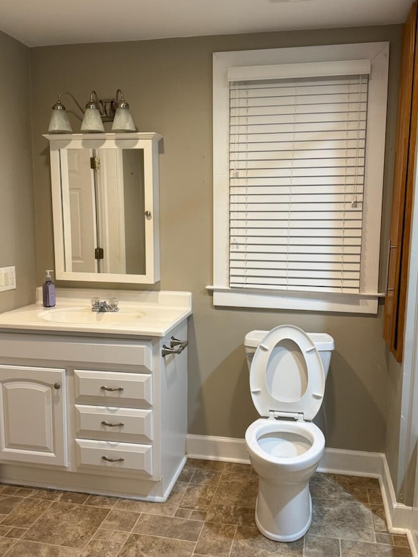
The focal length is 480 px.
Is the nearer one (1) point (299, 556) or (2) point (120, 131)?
(1) point (299, 556)

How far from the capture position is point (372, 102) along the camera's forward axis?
2407 millimetres

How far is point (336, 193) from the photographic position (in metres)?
2.50

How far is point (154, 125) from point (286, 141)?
724mm

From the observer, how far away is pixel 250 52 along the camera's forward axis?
251 centimetres

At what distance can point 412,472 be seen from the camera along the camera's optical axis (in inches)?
82.7

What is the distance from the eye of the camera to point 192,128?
264 cm

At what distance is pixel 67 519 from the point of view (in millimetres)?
2211

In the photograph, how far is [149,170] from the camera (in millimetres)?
2611

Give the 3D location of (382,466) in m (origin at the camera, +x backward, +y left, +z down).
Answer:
(-2.57, -0.93, 1.01)

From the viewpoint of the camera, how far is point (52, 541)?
206 centimetres

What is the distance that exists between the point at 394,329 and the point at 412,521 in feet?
2.76

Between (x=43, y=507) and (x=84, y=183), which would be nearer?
(x=43, y=507)

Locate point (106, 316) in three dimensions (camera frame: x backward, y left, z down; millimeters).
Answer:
(-2624, 557, 204)

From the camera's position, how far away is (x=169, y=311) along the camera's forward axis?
8.74 feet

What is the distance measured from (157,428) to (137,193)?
48.9 inches

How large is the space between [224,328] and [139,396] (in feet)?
2.22

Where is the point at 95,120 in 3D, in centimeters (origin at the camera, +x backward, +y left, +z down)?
(-258, 60, -84)

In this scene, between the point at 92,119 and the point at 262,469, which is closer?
the point at 262,469

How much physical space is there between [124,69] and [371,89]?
1306mm

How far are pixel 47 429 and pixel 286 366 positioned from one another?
1.22 m
